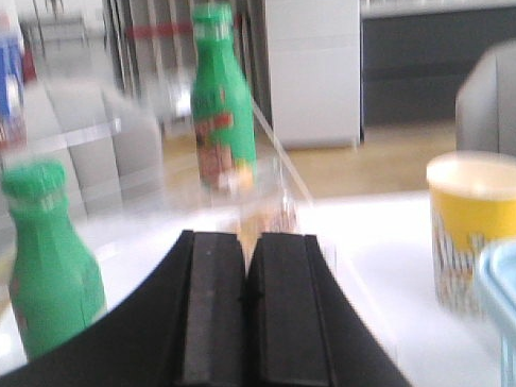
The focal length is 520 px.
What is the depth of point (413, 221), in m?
0.878
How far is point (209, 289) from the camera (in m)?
0.093
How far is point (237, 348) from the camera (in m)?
0.080
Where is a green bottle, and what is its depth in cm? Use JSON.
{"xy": [221, 93], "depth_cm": 50.4}
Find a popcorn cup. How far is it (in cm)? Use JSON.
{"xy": [487, 194], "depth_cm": 55.9}
